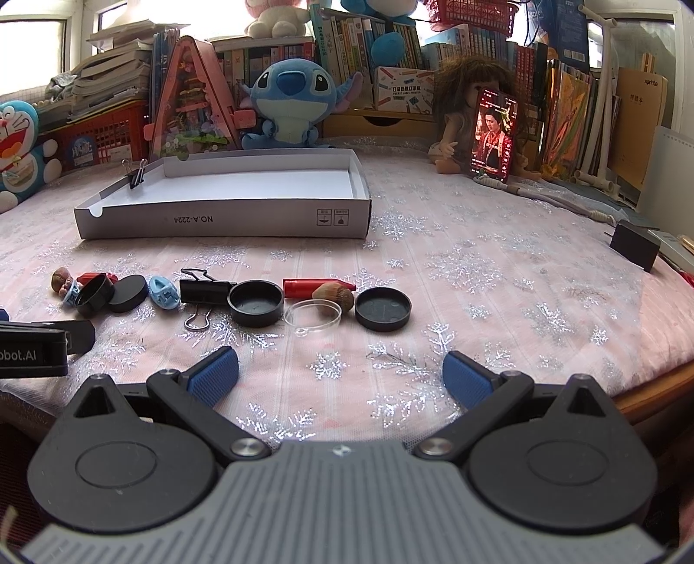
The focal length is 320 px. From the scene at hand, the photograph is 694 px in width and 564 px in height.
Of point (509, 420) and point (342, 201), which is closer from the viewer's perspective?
point (509, 420)

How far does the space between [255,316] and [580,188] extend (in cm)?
66.4

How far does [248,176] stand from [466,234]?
303mm

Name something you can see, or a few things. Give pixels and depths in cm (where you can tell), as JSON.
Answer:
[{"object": "tablecloth", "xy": [499, 269], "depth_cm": 23.9}, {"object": "clear ring", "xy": [313, 317]}, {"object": "nut", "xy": [333, 296], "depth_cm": 18.7}, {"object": "cardboard tray", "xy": [225, 223], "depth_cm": 25.8}, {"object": "binder clip", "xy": [135, 173], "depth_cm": 35.2}, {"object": "black lid", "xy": [382, 309], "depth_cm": 18.8}]

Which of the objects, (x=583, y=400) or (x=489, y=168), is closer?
(x=583, y=400)

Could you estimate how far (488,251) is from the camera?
263mm

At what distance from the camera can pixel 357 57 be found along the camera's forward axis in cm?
57.7

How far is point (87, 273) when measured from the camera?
0.19m

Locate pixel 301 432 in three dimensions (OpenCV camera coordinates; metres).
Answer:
(-0.017, 0.064, 0.122)

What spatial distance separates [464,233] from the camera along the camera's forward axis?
293 mm

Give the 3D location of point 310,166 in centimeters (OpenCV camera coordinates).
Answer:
(-4.8, -15.9, 45.3)

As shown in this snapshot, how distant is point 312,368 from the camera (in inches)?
6.00

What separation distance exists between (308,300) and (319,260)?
0.05 m

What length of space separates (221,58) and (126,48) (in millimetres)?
220

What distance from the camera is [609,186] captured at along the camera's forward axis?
53.4cm

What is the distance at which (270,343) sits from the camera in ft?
0.55

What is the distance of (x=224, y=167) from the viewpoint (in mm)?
444
